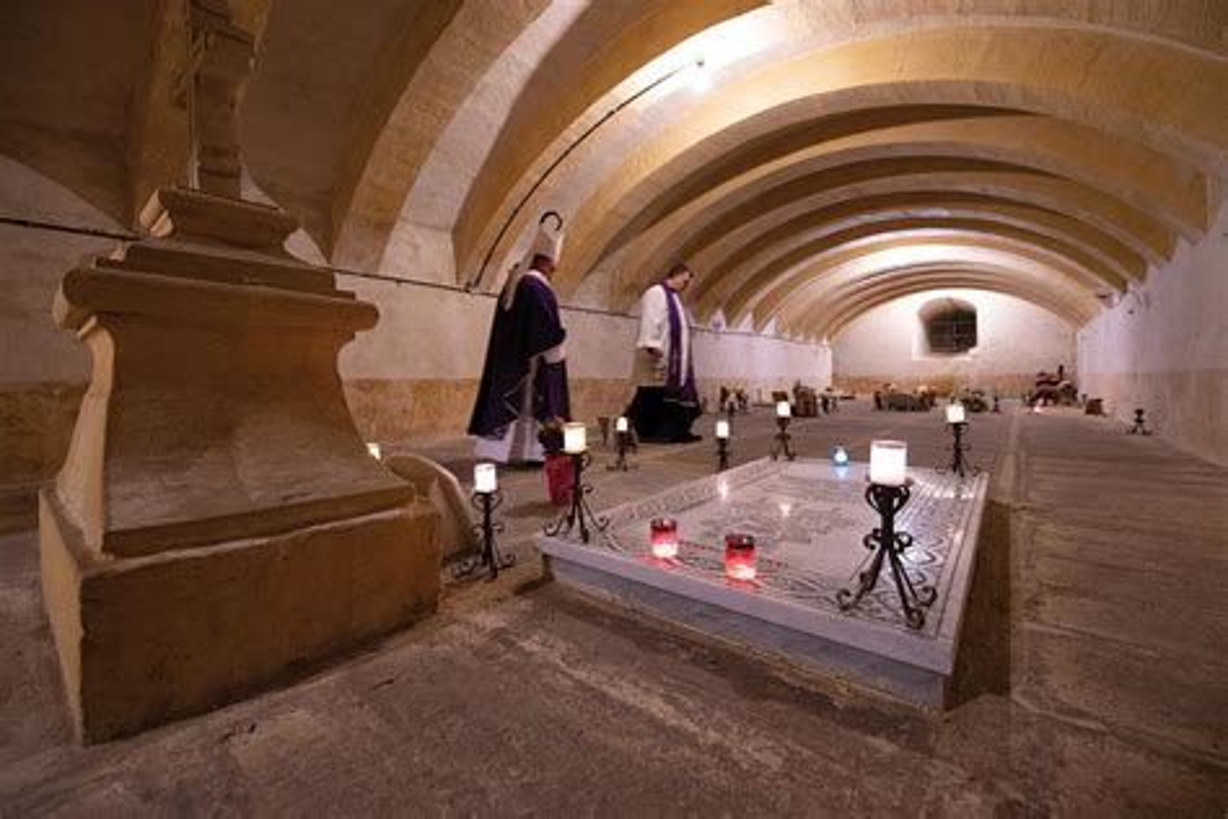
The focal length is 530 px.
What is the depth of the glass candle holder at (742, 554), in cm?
213.7
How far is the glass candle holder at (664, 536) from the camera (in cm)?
237.1
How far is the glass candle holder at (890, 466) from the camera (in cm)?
193.4
